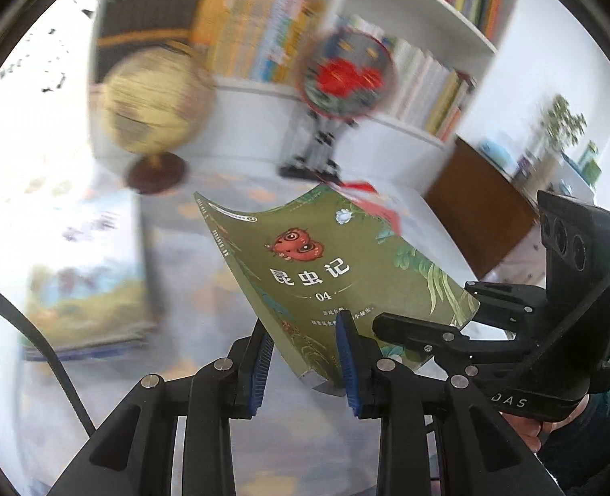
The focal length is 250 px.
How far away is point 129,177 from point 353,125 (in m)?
0.479

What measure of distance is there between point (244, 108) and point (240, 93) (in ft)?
0.121

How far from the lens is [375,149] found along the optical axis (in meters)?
0.627

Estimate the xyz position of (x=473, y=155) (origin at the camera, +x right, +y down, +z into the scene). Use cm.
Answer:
(50.6, -28.0, 57.9)

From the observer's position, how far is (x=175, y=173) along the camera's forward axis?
0.419 metres

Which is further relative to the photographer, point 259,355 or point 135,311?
point 135,311

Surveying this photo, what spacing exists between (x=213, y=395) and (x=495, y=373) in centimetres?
13.0

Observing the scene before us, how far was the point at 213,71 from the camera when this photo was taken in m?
0.414

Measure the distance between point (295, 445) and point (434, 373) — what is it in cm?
23.6

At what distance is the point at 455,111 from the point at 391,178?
1.045 ft

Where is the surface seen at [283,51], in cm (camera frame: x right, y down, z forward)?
(-4.8, -43.7, 42.0)

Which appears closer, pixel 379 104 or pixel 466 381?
pixel 466 381

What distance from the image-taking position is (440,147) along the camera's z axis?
65.2cm

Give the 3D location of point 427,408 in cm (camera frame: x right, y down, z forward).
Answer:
(4.1, 5.3, 6.2)

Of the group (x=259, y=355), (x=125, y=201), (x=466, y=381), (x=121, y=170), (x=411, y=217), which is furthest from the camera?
(x=411, y=217)

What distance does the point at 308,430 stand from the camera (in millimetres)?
215

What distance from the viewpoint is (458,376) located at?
0.064 meters

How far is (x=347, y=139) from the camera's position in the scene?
58.5 cm

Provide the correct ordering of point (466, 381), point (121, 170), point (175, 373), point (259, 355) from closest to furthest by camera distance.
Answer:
1. point (466, 381)
2. point (259, 355)
3. point (175, 373)
4. point (121, 170)

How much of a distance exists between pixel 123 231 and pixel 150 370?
172 millimetres

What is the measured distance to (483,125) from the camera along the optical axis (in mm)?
592

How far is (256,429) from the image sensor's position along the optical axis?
20.3 centimetres

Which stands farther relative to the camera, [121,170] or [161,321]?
[121,170]
